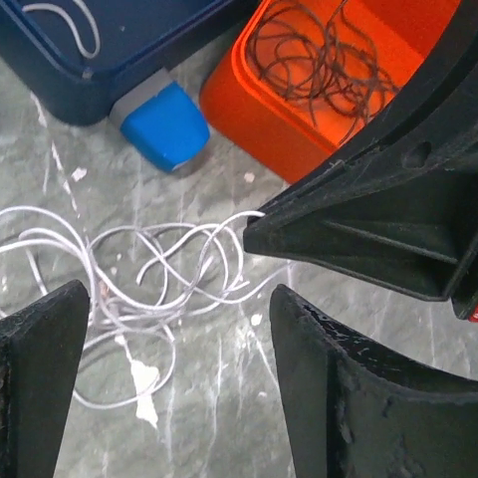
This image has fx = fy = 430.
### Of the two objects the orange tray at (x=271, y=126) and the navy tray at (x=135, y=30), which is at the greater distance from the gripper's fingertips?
navy tray

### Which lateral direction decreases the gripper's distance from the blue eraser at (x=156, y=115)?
left

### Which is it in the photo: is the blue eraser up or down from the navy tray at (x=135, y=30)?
down

